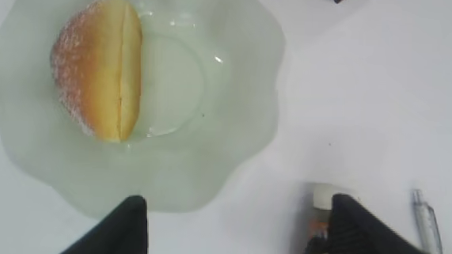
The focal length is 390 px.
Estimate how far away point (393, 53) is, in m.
0.35
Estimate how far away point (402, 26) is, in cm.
35.1
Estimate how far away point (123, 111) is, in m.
0.29
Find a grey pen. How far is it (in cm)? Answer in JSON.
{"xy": [423, 212], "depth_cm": 33.2}
